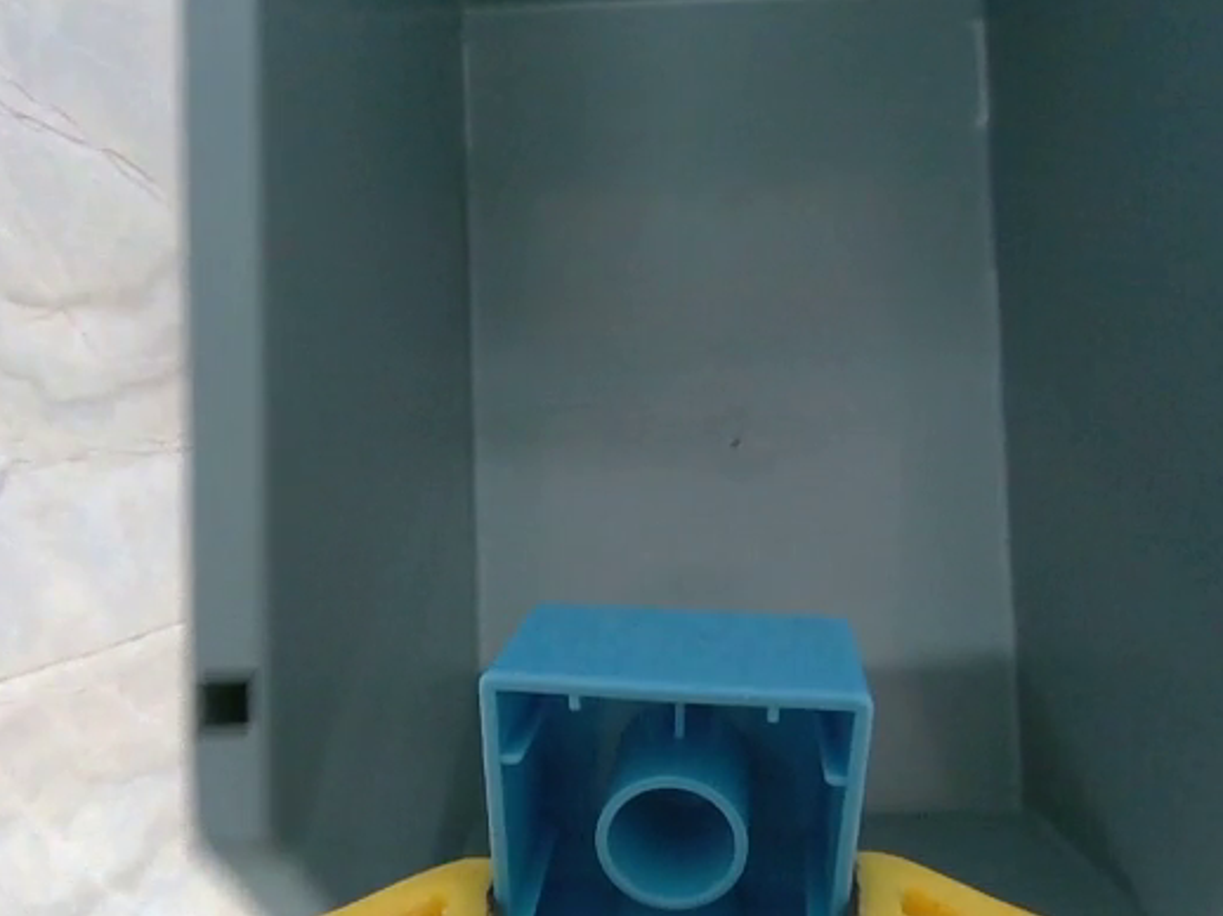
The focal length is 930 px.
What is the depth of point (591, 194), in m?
0.226
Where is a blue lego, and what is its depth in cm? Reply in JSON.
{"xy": [674, 756], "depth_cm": 7.6}
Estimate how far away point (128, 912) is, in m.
0.224
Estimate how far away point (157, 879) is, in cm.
22.4
